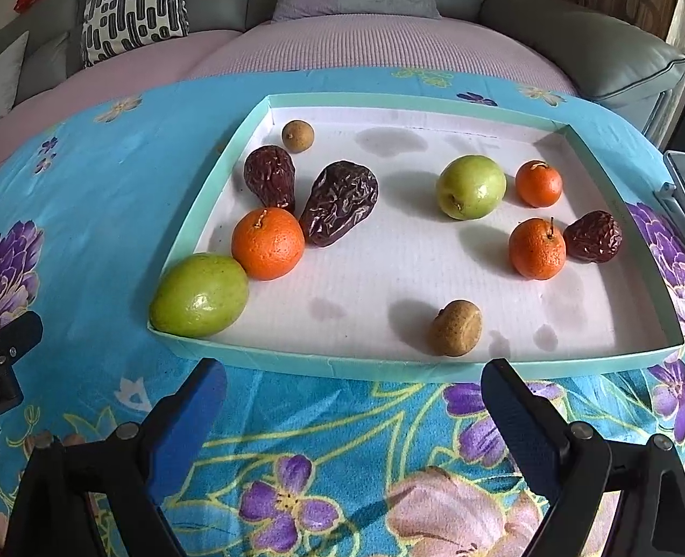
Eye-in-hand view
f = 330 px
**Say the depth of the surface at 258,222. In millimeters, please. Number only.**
156

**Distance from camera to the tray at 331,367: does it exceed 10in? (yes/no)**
no

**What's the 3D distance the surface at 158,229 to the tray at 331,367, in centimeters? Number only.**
16.0

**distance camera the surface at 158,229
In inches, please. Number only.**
8.0

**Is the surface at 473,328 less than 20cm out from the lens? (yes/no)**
yes

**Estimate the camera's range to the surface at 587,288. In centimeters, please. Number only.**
16.3

